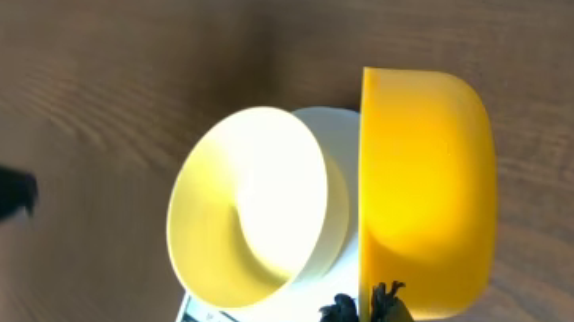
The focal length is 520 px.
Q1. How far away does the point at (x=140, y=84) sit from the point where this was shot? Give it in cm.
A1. 54.3cm

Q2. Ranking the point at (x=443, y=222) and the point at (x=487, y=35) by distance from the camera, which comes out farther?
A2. The point at (x=487, y=35)

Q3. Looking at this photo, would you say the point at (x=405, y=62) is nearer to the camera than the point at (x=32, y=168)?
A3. Yes

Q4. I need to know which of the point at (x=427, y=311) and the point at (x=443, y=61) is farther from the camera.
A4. The point at (x=443, y=61)

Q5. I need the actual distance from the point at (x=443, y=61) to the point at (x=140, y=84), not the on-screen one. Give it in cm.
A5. 32.2cm

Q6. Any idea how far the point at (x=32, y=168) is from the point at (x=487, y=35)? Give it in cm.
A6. 51.2cm

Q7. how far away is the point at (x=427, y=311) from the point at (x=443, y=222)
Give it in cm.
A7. 2.0cm

